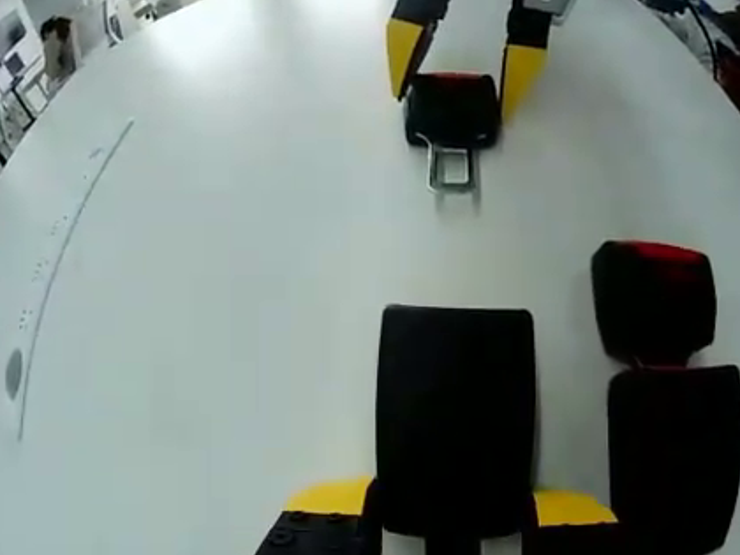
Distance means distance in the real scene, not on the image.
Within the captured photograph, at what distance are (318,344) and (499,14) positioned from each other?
1.088 ft

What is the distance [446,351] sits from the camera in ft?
0.36

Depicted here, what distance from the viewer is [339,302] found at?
15.8 centimetres

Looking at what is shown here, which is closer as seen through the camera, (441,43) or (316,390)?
(316,390)

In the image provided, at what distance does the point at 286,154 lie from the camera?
0.21m

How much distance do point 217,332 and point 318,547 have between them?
116mm

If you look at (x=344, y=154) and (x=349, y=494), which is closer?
(x=349, y=494)

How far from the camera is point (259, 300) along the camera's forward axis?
166 mm

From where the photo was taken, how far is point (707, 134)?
0.575 ft

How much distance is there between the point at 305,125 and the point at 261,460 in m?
0.19

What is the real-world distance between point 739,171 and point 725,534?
0.24 m

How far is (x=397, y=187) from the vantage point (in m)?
0.18

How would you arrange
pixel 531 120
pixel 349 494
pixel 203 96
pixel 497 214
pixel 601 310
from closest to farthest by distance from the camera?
pixel 349 494 < pixel 601 310 < pixel 497 214 < pixel 531 120 < pixel 203 96

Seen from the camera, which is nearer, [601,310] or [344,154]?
[601,310]

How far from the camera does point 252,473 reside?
131mm

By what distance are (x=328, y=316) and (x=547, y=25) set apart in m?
0.18

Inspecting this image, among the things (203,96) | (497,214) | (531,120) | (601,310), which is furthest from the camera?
(203,96)

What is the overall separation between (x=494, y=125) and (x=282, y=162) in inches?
4.66

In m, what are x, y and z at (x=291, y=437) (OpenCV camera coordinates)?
(-0.033, 0.062, 0.135)

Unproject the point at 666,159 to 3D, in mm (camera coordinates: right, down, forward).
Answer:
(178, -79, 168)

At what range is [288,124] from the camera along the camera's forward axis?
0.732 feet

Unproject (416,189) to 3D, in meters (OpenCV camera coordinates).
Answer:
(0.022, -0.044, 0.179)

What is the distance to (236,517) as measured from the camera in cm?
12.3
